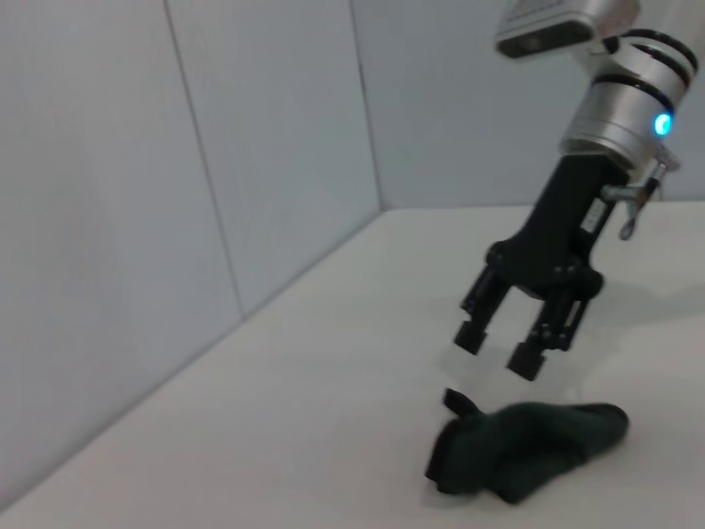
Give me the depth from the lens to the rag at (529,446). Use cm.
41.5 cm
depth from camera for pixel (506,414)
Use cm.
41.2 cm
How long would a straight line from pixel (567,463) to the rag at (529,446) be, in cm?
3.3 cm
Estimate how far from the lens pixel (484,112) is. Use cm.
91.0 cm
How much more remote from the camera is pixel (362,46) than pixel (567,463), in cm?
51.0 cm
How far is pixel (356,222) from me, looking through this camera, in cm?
95.8 cm
